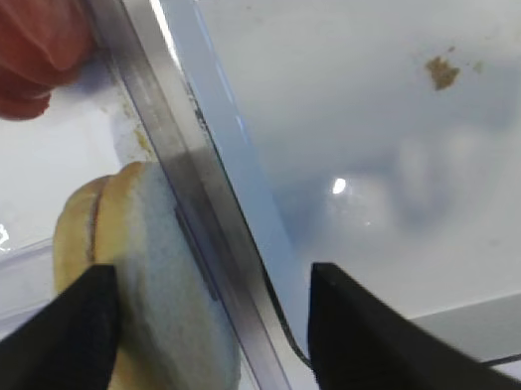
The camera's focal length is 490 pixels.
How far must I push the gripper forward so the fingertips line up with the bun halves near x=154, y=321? 0.7 centimetres
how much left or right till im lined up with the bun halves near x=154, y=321 left 1.6 centimetres
